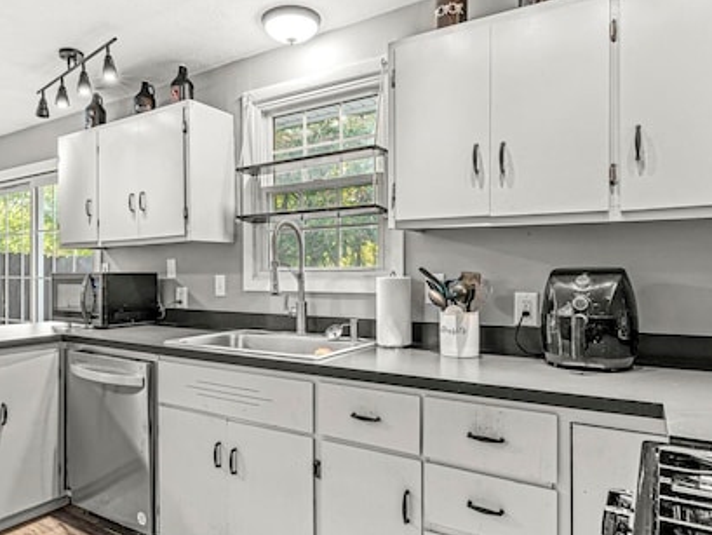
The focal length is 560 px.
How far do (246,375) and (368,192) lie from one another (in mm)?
1060

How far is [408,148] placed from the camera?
217 cm

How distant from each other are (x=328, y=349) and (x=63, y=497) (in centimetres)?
166

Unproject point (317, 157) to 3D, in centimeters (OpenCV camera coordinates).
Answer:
(-18, -50, 258)

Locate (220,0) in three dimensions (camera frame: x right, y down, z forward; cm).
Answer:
(-61, -118, 246)

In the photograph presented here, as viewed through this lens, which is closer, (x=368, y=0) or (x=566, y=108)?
(x=566, y=108)

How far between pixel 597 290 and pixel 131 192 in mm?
2423

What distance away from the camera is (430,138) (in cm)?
212

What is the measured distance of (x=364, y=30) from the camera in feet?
8.69

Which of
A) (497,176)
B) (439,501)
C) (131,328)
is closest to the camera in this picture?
(439,501)

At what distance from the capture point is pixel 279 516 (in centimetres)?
200

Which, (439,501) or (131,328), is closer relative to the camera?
(439,501)

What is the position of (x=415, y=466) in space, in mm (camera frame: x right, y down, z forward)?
(179, 614, 1726)

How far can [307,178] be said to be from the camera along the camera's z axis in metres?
2.84

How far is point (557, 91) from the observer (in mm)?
1899

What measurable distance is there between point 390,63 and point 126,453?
2.04 m

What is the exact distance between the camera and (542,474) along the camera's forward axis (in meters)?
1.54

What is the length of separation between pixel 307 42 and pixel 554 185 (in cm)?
155

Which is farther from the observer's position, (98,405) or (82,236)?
(82,236)

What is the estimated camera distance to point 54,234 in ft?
13.9

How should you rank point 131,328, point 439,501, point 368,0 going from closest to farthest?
point 439,501, point 368,0, point 131,328

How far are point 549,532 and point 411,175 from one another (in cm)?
128

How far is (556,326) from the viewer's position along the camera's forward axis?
1.88m
